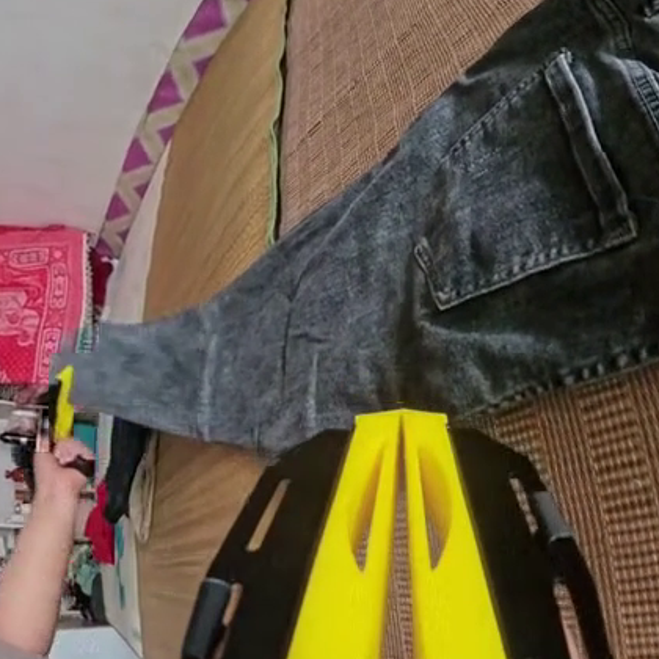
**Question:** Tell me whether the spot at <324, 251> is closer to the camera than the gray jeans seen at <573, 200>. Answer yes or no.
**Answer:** no

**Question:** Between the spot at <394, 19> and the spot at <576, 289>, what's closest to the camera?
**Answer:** spot at <576, 289>

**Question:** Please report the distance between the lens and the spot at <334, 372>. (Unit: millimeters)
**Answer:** 403

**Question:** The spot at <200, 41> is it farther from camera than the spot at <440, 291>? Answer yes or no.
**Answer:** yes

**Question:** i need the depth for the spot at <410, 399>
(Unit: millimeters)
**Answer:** 320

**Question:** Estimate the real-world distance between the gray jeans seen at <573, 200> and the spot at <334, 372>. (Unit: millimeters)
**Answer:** 248

